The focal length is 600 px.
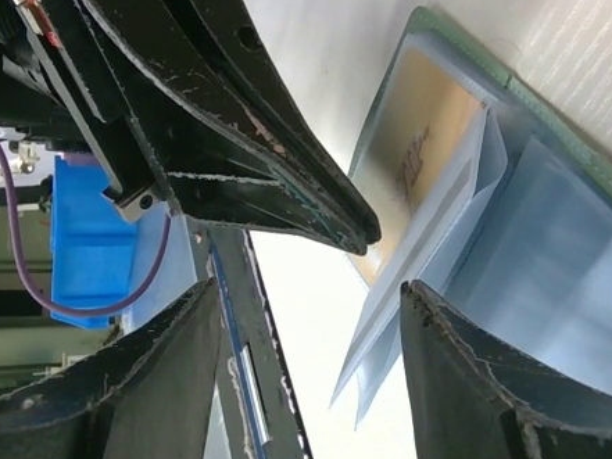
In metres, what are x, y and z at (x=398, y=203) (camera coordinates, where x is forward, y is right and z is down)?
(0.214, 0.033, -0.009)

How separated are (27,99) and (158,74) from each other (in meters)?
0.153

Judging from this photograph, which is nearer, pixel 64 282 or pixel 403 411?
pixel 403 411

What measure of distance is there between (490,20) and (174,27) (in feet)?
0.328

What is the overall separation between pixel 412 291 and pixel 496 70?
0.292 ft

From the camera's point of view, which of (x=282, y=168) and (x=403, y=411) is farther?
(x=403, y=411)

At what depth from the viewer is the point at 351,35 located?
10.93 inches

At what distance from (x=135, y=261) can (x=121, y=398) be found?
847 millimetres

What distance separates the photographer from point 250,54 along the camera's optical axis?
0.658 ft

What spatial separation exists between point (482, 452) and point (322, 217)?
13.0 centimetres

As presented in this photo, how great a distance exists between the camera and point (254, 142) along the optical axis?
19.3 cm

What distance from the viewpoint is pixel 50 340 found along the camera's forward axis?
5359 millimetres

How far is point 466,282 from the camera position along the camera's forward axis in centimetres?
18.5

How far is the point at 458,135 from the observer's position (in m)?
0.185

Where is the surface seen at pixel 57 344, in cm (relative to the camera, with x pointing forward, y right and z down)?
(536.3, -220.5, 102.3)

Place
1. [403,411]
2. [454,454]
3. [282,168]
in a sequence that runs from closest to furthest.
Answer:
[454,454] → [282,168] → [403,411]

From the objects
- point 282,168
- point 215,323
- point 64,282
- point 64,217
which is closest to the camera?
point 215,323

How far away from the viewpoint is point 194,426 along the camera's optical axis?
0.118 meters

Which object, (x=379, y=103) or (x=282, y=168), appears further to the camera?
(x=379, y=103)

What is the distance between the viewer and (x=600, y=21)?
0.150 m

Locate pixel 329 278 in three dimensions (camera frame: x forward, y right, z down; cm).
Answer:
(29.5, 1.2, 2.4)

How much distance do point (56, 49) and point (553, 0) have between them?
15.3cm

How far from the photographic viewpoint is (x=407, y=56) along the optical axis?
0.689ft
